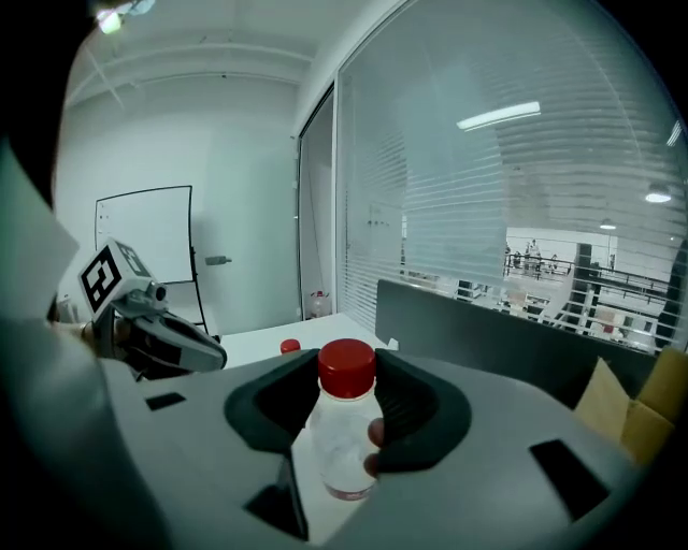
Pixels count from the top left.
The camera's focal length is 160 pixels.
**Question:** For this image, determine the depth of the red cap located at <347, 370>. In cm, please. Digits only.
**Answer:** 8.5

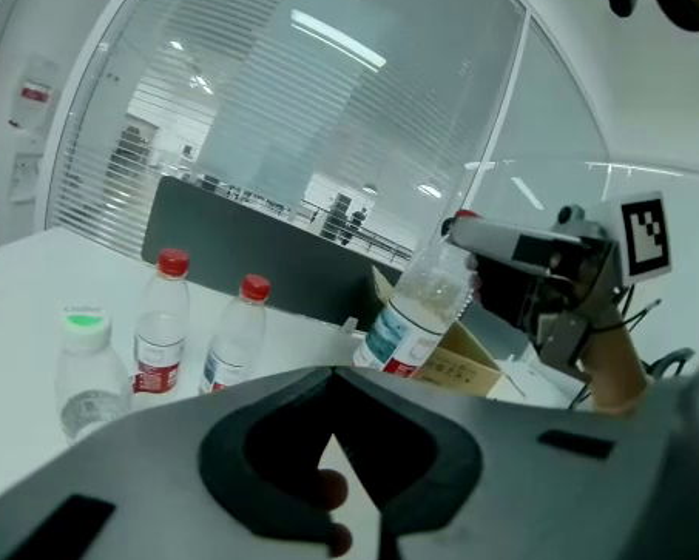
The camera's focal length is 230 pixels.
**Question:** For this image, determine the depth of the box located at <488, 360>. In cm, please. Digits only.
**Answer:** 45.0

